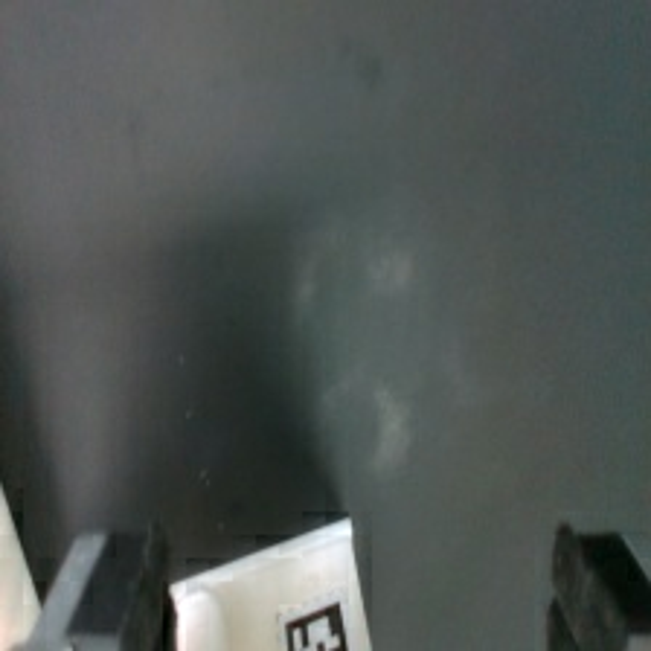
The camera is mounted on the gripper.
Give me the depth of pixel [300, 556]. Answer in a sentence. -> The estimated depth of pixel [300, 556] from the camera is 17.8 centimeters.
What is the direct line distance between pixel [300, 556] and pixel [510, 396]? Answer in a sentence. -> Pixel [510, 396] lies at a distance from pixel [300, 556] of about 9.0 centimeters.
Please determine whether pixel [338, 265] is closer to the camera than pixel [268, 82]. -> nope
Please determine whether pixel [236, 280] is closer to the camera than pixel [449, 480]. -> yep
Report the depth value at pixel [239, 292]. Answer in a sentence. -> Measured from the camera, pixel [239, 292] is 14.6 centimeters away.
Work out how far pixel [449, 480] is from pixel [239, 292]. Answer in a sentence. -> As the crow flies, pixel [449, 480] to pixel [239, 292] is 10.0 centimeters.
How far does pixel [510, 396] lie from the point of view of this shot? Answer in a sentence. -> The distance between the lens and pixel [510, 396] is 18.4 centimeters.
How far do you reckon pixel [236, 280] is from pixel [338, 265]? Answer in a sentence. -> The distance from pixel [236, 280] to pixel [338, 265] is 3.3 centimeters.
